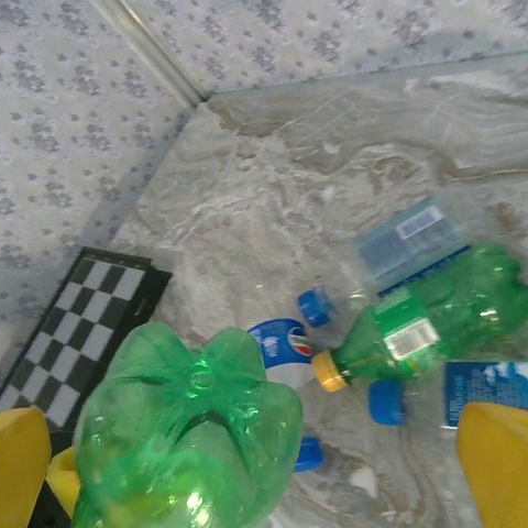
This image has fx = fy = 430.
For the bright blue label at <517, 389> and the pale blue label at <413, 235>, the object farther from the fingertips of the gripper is the pale blue label.
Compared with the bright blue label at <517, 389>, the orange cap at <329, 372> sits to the left in the photo.
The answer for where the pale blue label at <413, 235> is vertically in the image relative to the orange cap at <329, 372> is up.
